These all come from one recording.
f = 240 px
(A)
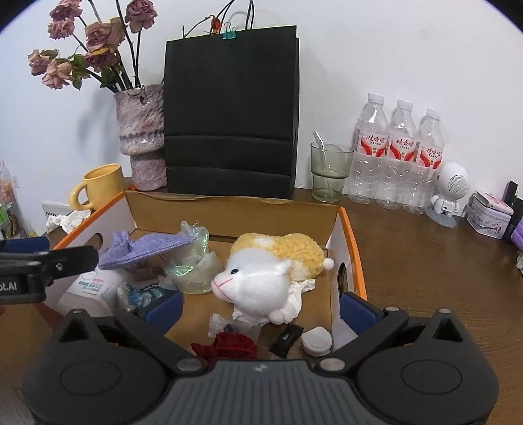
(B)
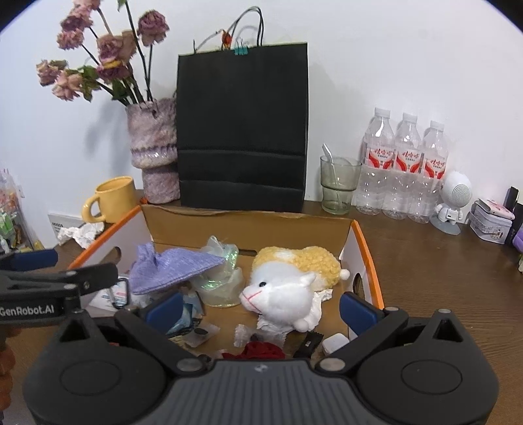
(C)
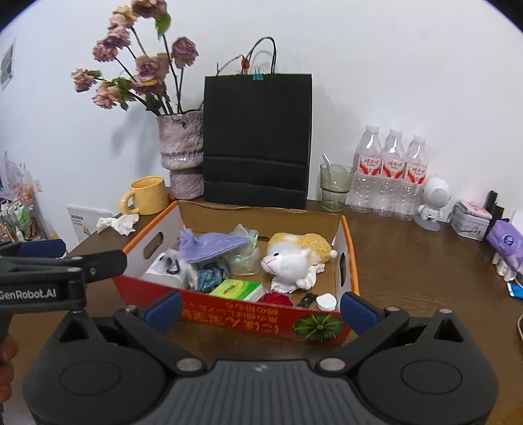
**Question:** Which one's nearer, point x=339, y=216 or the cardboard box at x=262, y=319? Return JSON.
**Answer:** {"result": "cardboard box at x=262, y=319"}

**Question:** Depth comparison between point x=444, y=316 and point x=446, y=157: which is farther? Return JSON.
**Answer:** {"result": "point x=446, y=157"}

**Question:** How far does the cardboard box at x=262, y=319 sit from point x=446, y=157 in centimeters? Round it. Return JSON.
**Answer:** {"result_cm": 63}

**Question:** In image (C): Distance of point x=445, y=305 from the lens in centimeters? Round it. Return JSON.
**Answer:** {"result_cm": 32}

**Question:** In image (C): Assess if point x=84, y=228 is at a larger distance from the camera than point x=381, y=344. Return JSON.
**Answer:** {"result": true}

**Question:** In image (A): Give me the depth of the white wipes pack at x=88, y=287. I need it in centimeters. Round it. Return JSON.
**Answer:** {"result_cm": 21}

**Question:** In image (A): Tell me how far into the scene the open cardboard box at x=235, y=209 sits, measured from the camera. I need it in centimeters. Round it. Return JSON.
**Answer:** {"result_cm": 33}

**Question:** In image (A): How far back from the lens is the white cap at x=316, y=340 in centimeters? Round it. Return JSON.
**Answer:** {"result_cm": 21}

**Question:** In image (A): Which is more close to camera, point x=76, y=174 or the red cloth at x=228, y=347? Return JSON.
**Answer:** {"result": "red cloth at x=228, y=347"}

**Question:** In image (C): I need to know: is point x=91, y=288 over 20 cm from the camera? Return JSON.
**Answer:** {"result": true}

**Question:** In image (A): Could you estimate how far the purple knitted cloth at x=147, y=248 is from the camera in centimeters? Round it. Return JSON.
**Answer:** {"result_cm": 21}

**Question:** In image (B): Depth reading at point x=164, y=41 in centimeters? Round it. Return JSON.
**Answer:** {"result_cm": 42}

